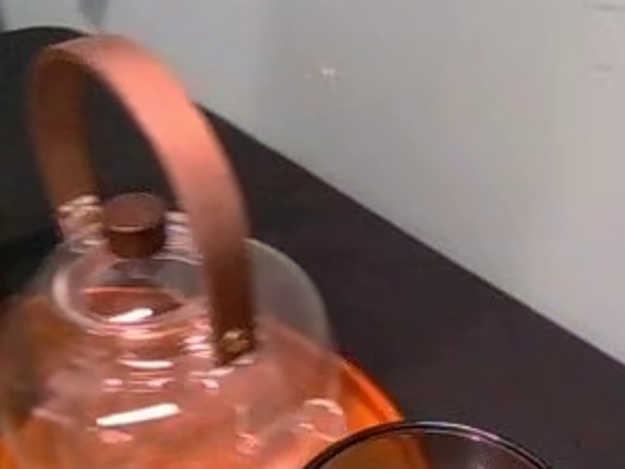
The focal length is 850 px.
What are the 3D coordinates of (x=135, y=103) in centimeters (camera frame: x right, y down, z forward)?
(-5.5, -4.0, 27.7)

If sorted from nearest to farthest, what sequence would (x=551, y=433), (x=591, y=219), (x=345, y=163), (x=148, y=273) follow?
(x=148, y=273) < (x=551, y=433) < (x=591, y=219) < (x=345, y=163)

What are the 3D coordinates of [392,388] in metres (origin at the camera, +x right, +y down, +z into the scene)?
(0.041, 0.078, 0.418)

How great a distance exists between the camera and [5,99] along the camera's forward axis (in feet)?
2.427

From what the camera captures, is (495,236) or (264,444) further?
(495,236)

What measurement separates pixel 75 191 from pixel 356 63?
0.745 feet

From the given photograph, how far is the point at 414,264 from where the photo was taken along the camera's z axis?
1.678 ft

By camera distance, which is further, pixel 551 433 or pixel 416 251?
pixel 416 251

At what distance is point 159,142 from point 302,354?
0.108 m

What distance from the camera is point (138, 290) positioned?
1.086 feet

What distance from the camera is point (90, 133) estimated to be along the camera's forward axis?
0.678 m

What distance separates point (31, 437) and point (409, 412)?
0.172m

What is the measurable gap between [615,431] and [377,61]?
0.865 feet

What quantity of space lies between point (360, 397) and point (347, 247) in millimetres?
147

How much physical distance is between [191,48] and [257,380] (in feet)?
1.475

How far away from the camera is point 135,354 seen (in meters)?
0.318

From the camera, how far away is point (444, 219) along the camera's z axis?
0.518 meters

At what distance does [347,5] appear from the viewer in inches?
20.86

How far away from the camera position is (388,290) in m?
0.489

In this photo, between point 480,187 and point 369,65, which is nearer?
point 480,187

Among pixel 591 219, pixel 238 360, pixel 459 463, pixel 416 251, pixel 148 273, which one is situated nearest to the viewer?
pixel 459 463

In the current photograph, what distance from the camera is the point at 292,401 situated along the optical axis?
1.065 ft

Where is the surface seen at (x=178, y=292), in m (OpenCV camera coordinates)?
(-0.050, 0.023, 0.329)
